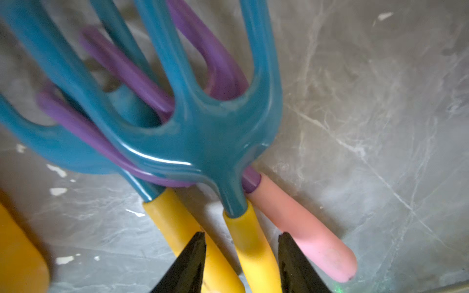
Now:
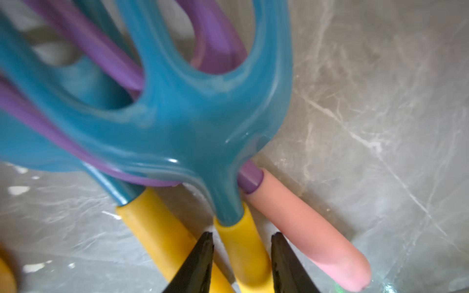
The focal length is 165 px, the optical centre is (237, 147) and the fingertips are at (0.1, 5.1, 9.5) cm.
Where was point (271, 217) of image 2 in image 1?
[268, 213]
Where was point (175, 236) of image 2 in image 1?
[190, 229]
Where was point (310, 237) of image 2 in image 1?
[302, 233]
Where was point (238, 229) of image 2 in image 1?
[243, 220]
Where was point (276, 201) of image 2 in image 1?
[272, 200]
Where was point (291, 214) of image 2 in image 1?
[285, 211]
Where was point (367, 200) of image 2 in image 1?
[355, 198]
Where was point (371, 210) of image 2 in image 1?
[360, 207]
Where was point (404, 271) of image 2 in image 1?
[394, 265]
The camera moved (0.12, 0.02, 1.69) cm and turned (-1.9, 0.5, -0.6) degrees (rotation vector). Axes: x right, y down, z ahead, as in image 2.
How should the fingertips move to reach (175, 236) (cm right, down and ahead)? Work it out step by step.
Match in image 1: (190, 229)
Lens distortion: small
With the camera's turn undone = (190, 229) rotated by (1.9, -0.5, 0.6) degrees = (188, 222)
Shift in y = 222 - 236 = -14 px
Pixels from centre = 222 - 147 = 75 px
Depth = (focal length × move down - pixels from centre × move ahead) / shift = (165 × 0.02 - 75 × 1.69) / (-14) = (3.3 - 126.75) / (-14) = -123.45 / (-14) = 8.8 cm
Right of the camera ≈ -3.4 cm
Down from the camera ≈ 4.5 cm
Offset = (right, down, depth) - fingertips = (-3.4, 4.5, 8.8) - (0.1, 5.1, 9.5) = (-3.5, -0.6, -0.7) cm
Between the fingers? maybe
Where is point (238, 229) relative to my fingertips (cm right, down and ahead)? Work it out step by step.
Match in image 1: (243, 220)
Lens distortion: small, but non-square pixels can throw off triangulation
Estimated depth ≈ 7.3 cm
Right of the camera ≈ 0.0 cm
Down from the camera ≈ 3.4 cm
Offset = (right, down, depth) - fingertips = (0.0, 3.4, 7.3) - (0.1, 5.1, 9.5) = (-0.1, -1.7, -2.2) cm
Between the fingers? no
